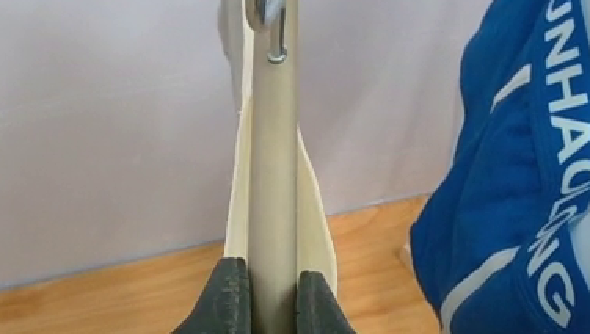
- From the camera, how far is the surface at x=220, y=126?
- about 56.0 cm
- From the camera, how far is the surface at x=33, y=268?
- about 63.0 cm
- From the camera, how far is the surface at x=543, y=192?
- about 26.2 cm
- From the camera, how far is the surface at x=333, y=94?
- about 57.4 cm
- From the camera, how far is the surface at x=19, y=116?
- about 48.3 cm
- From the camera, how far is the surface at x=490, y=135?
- about 29.8 cm
